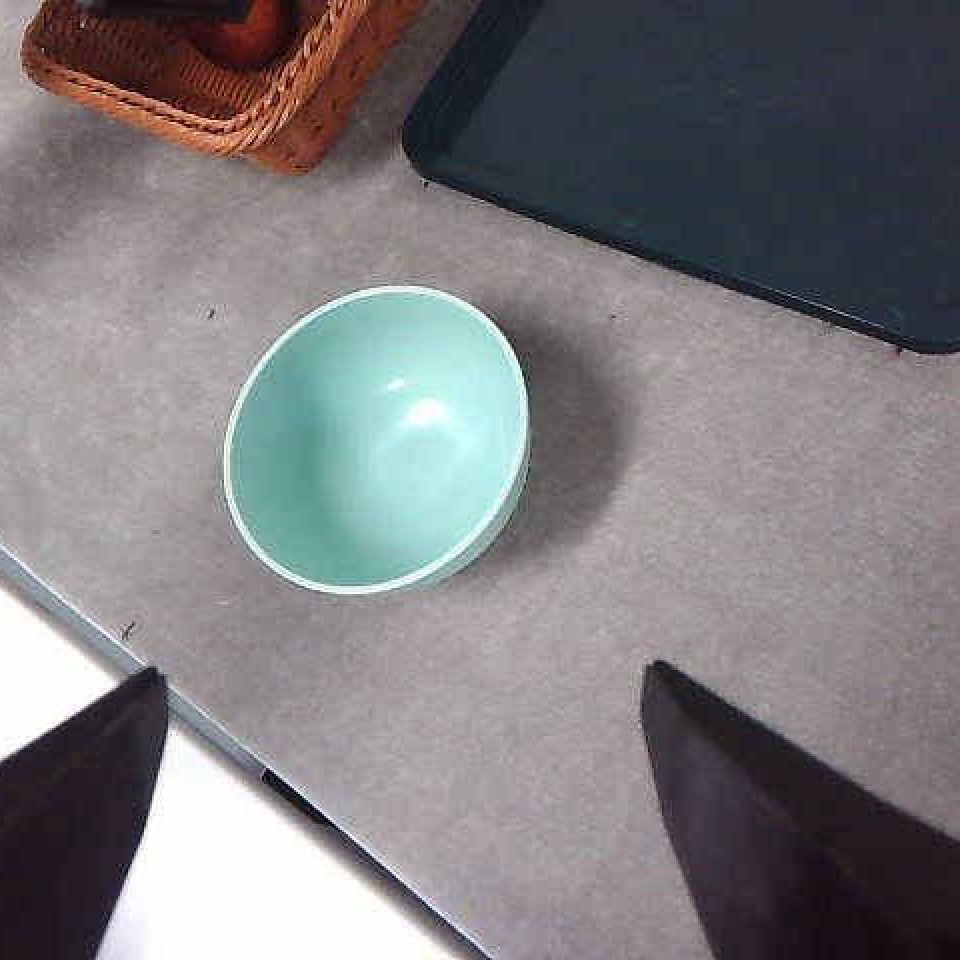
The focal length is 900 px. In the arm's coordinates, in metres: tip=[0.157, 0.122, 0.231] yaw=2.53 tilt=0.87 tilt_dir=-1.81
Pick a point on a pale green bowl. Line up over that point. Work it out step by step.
Pale green bowl: at (377, 449)
Where the gripper would land: (655, 807)
Offset right in the picture ≈ -0.100 m
Offset up in the picture ≈ 0.146 m
Picture right, in the arm's axes = (cos(yaw), sin(yaw)) = (cos(2.53), sin(2.53)) = (-0.819, 0.574)
Picture up, in the arm's axes = (-sin(yaw), cos(yaw)) = (-0.574, -0.819)
Move = offset right × picture right + offset up × picture up = -0.100 × (-0.819, 0.574) + 0.146 × (-0.574, -0.819) = (-0.002, -0.177) m
Goal = tip + move = (0.157, 0.122) + (-0.002, -0.177) = (0.155, -0.055) m
Length of the move = √((-0.002)² + (-0.177)²) = 0.177 m
Lined up before the move (within 0.02 m)? 0.177 ≥ 0.02, so no
